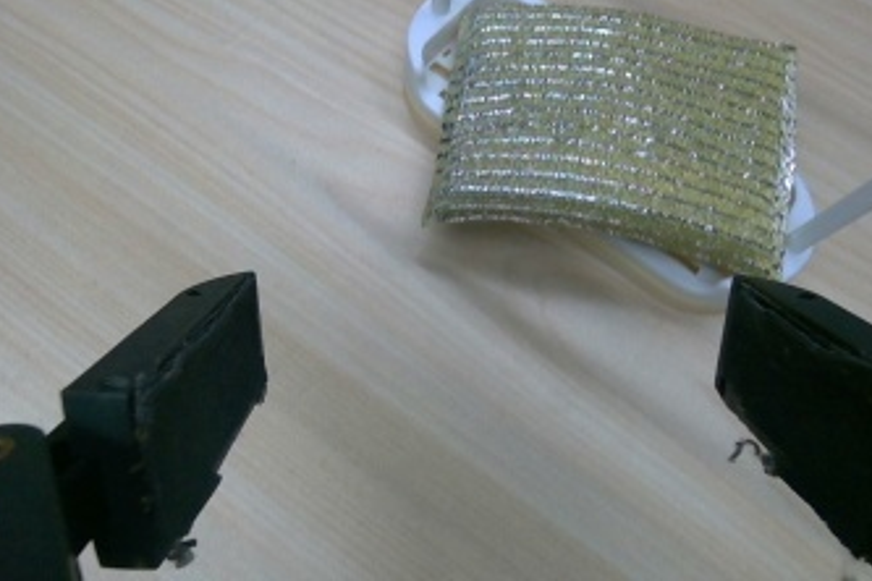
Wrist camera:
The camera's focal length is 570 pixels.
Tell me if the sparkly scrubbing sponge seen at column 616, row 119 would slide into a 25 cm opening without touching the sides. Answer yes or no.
yes
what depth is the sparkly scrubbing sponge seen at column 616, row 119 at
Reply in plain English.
In camera coordinates, the sparkly scrubbing sponge seen at column 616, row 119 has a depth of 19 cm.
